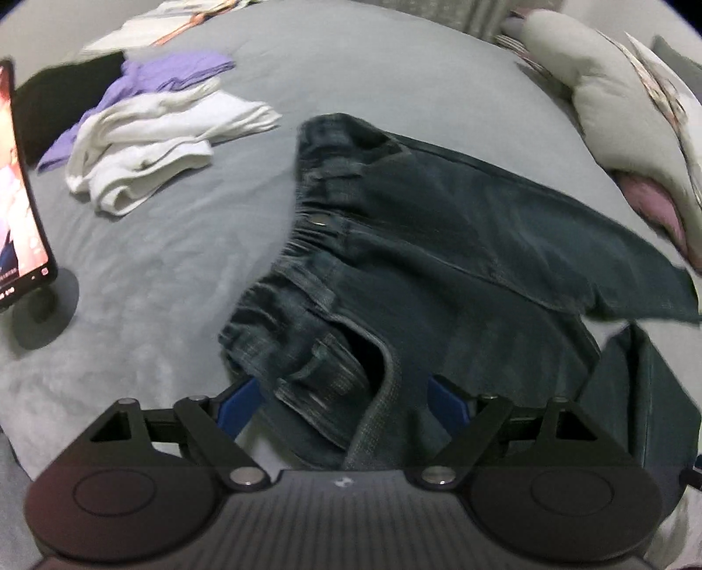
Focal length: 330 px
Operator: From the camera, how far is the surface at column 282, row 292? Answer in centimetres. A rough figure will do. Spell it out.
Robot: nineteen centimetres
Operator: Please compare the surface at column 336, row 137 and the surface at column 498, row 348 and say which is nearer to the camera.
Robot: the surface at column 498, row 348
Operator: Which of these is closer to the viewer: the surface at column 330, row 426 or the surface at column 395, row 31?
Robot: the surface at column 330, row 426
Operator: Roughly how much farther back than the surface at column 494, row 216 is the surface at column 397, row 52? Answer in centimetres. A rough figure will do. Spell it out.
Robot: twenty-six centimetres
